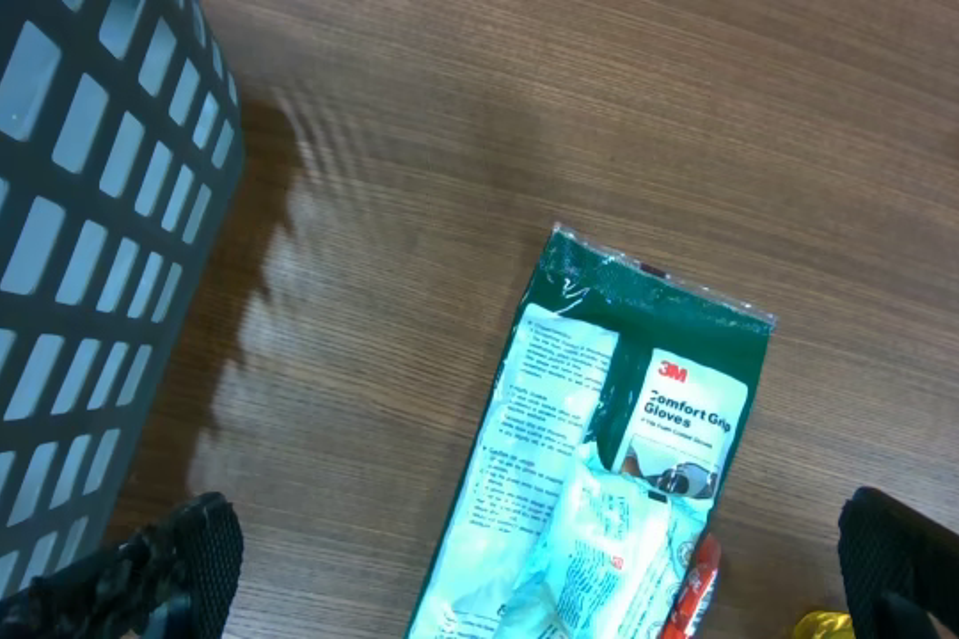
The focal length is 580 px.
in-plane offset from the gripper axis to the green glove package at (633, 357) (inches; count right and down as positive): +1.9, +3.1
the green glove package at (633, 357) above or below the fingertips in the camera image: above
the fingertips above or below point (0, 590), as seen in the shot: above
